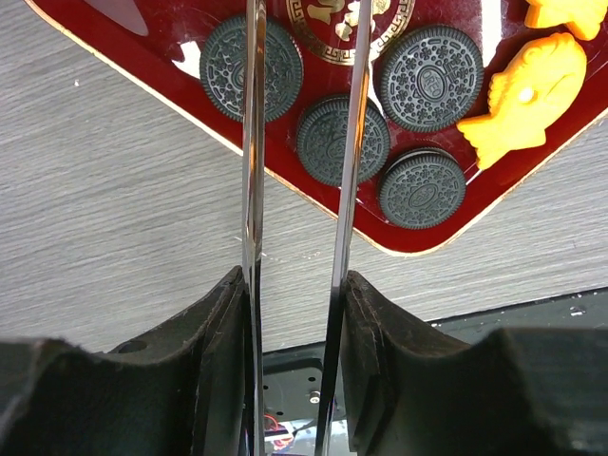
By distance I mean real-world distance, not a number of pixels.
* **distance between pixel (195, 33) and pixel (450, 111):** 12.0 cm.
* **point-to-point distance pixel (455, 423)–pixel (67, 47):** 21.0 cm.
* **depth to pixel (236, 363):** 10.2 cm.
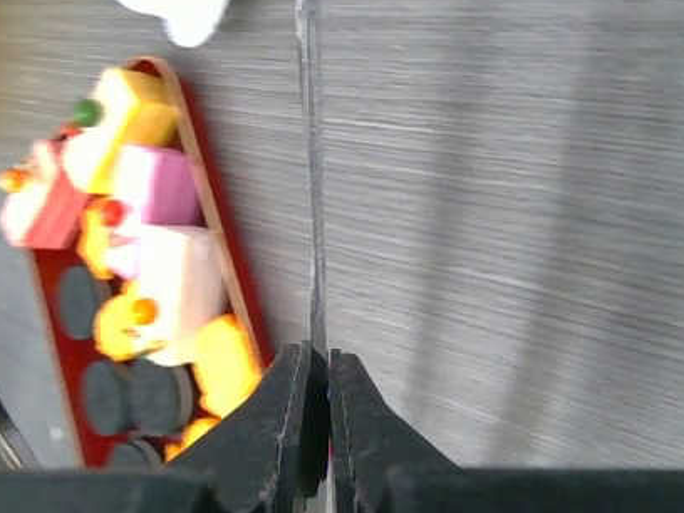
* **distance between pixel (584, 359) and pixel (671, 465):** 4.3 cm.
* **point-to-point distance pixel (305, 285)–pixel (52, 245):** 19.4 cm.
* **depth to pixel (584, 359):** 23.1 cm.
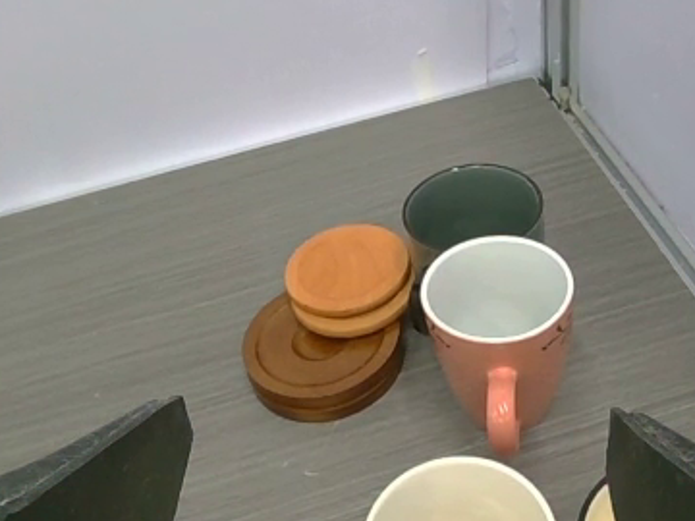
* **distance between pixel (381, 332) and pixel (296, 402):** 7.3 cm.
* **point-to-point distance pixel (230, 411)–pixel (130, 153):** 35.3 cm.
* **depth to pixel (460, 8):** 73.8 cm.
